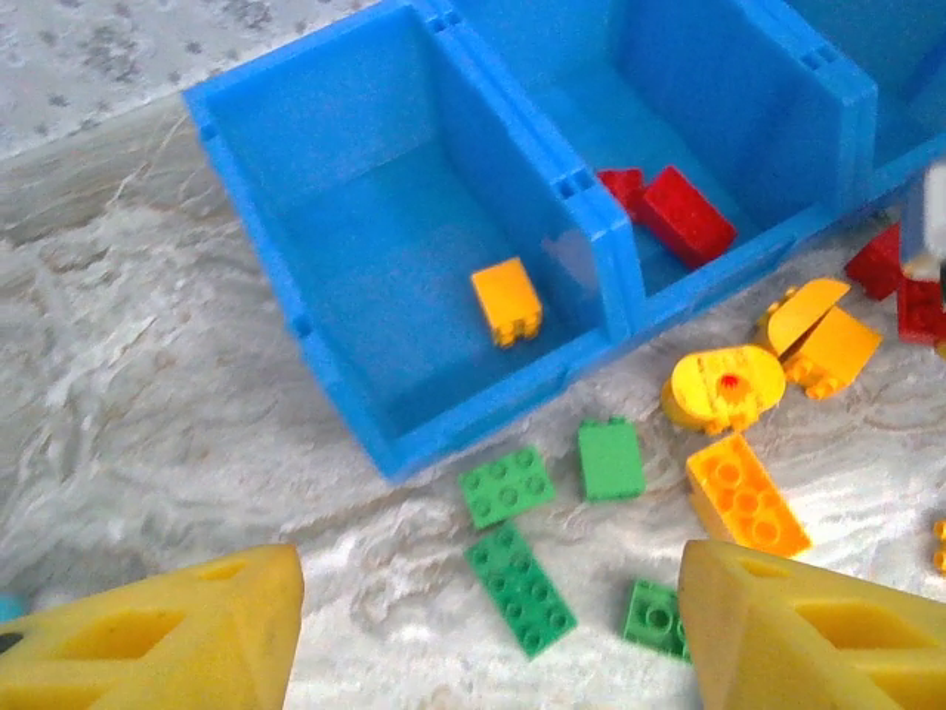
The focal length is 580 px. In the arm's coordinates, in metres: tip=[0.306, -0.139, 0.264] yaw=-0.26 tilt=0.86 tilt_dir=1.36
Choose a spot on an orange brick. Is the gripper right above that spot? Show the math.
Orange brick: pixel (747, 496)
Going straight down, the gripper lands at: (518, 596)
Offset right in the image ≈ 0.118 m
Offset up in the image ≈ 0.046 m
Image right, in the arm's axes = (cos(yaw), sin(yaw)) = (cos(-0.26), sin(-0.26)) = (0.966, -0.257)
Image up, in the arm's axes = (-sin(yaw), cos(yaw)) = (0.257, 0.966)
Move = offset right × image right + offset up × image up = 0.118 × (0.966, -0.257) + 0.046 × (0.257, 0.966) = (0.126, 0.014) m
Goal = tip + move = (0.306, -0.139) + (0.126, 0.014) = (0.432, -0.125) m
Length of the move = √(0.126² + 0.014²) = 0.127 m
Lined up (within 0.02 m)? 0.127 ≥ 0.02, so no
